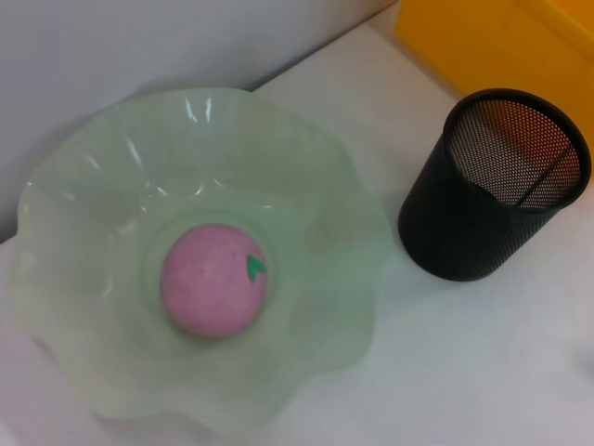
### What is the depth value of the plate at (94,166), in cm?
36

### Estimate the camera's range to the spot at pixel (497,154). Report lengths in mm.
380

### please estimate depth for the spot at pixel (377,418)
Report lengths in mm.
346

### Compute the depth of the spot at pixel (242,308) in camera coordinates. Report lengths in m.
0.33

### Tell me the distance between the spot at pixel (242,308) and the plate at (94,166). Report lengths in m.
0.14

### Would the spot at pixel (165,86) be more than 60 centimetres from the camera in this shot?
No.

